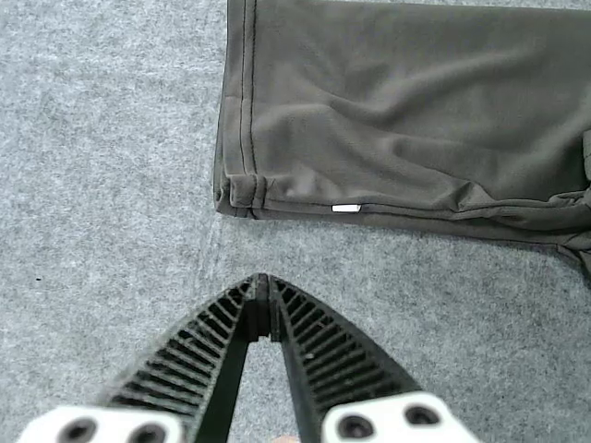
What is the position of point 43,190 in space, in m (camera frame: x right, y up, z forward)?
(-0.158, 0.017, 0.278)

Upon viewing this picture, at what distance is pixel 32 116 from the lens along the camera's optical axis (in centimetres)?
29.0

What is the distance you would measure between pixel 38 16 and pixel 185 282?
227 millimetres

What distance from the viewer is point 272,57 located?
278mm

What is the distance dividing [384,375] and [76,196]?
9.78 inches

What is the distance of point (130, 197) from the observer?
0.888 ft

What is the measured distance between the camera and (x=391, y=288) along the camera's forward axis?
0.242m

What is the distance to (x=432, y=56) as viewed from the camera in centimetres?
26.6

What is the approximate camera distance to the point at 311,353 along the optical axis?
0.312 feet

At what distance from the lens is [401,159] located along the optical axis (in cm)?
25.5

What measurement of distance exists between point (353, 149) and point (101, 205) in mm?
165

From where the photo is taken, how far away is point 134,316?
25.6cm

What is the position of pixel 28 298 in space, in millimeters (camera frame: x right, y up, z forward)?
(-161, -51, 265)

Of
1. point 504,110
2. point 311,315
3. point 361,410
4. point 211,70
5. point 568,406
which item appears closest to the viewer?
point 361,410

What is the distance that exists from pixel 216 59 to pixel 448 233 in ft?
0.610

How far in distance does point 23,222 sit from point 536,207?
0.314 m

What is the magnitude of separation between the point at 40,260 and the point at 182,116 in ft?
0.424

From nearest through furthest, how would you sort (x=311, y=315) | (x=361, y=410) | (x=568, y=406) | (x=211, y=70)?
(x=361, y=410) → (x=311, y=315) → (x=568, y=406) → (x=211, y=70)

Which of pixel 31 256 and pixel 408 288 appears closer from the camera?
pixel 408 288

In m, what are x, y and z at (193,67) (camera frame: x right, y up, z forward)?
(-0.061, 0.100, 0.283)

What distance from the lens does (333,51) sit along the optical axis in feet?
0.899

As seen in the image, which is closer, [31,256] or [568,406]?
[568,406]
